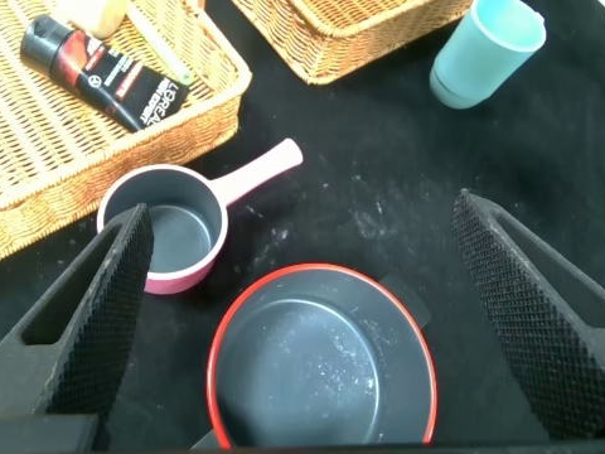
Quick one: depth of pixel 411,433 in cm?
27.0
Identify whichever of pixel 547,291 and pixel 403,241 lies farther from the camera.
pixel 403,241
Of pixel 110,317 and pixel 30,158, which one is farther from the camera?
pixel 30,158
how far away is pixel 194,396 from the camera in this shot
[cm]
28.2
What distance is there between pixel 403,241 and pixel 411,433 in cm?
17.0
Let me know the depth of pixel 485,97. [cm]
47.0
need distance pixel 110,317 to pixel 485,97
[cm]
48.1
